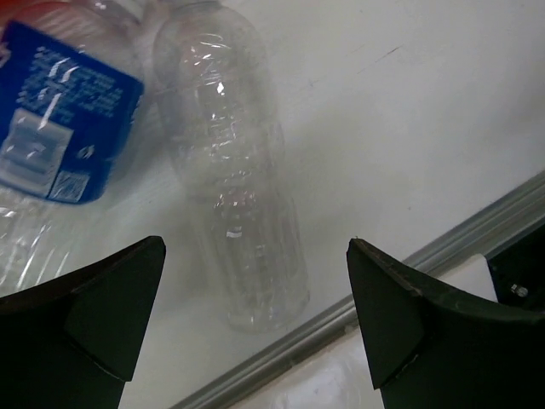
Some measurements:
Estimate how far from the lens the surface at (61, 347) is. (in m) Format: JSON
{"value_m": 0.08}
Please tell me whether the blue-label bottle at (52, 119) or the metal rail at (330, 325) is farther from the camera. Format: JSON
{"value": "metal rail"}
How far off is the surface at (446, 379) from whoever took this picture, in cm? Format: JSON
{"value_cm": 7}
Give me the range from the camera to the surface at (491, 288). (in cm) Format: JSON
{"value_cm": 30}
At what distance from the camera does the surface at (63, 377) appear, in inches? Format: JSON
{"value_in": 3}
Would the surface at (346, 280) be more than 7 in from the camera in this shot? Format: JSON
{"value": true}
